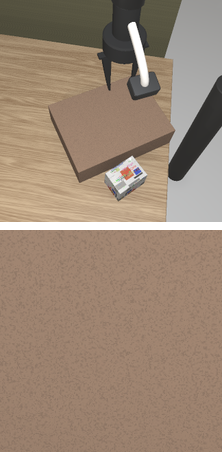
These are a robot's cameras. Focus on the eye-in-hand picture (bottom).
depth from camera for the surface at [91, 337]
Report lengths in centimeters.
It's 21.2 cm away.
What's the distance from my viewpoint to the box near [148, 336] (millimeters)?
It's about 211 mm away.
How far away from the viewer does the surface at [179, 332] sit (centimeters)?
Close to 21.0 cm.
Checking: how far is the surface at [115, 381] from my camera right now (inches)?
It's 8.6 in away.
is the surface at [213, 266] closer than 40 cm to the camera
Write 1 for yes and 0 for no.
1
